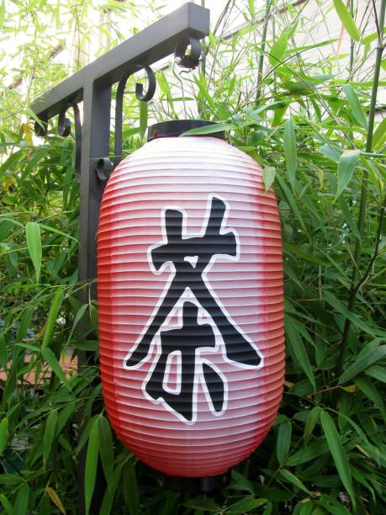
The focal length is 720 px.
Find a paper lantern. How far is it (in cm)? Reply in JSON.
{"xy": [191, 303], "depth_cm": 91.4}
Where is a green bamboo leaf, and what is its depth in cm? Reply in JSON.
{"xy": [337, 453], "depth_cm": 100.2}
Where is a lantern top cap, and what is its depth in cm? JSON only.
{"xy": [180, 129], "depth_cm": 101.9}
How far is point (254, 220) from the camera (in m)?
0.953
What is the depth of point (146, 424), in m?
0.946
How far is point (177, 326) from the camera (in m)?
0.917
